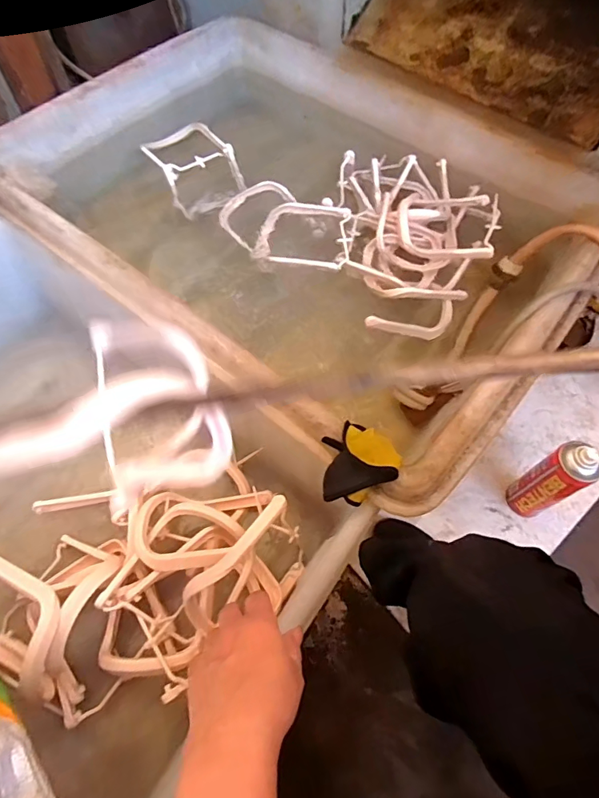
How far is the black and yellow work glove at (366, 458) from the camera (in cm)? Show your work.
Endpoints: (356, 424), (356, 506)
Actual size ≈ 10.9 cm
Size in pixels = 506 − 424 = 82 px
Focal length ≈ 460 px
Depth = focal length × actual size ÷ size in pixels = 460 × 10.9 ÷ 82 = 61.1 cm
